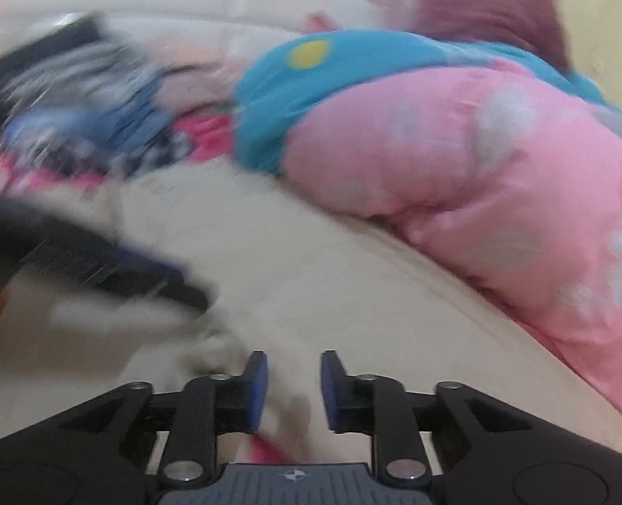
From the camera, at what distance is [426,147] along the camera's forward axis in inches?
13.90

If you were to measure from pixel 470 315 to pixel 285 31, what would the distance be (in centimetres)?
102.8

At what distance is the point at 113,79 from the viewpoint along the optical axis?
472 mm

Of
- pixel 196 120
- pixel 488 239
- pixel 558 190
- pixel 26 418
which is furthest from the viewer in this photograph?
pixel 196 120

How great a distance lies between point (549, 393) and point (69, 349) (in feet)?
1.12

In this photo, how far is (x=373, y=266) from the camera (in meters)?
0.34

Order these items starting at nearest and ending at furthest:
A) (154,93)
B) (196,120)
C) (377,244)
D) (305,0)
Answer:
(377,244)
(154,93)
(196,120)
(305,0)

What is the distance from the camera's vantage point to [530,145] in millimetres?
292

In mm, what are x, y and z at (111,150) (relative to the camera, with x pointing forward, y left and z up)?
(417, 245, 130)

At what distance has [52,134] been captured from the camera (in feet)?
1.25

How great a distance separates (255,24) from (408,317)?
99.0 cm

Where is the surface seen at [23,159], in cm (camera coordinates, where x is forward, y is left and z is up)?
(38.4, 37.1, 12.7)

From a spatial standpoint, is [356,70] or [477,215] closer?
[477,215]

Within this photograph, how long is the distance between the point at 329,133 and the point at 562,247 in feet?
0.85

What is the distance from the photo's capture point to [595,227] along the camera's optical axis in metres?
0.26

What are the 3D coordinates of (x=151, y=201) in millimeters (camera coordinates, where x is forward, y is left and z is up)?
(348, 155, 51)

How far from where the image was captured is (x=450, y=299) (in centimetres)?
32.6

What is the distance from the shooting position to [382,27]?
1245mm

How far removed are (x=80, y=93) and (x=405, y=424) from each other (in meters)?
0.53

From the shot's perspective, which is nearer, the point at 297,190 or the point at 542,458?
the point at 542,458

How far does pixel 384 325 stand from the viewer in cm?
27.1

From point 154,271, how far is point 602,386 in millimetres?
364

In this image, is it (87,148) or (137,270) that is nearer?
(137,270)
